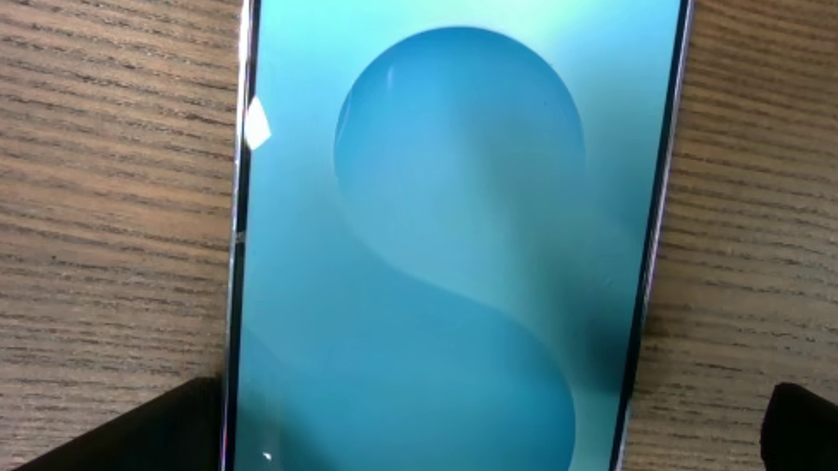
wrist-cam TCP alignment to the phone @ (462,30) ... Left: 1 cm, then up: 6 cm.
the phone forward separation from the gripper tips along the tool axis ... 2 cm.
